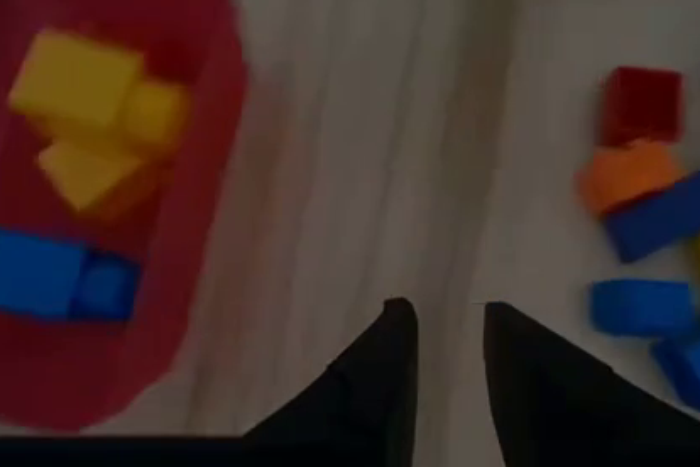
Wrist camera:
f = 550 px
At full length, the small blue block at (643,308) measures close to 4 cm.
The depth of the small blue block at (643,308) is 23 cm.
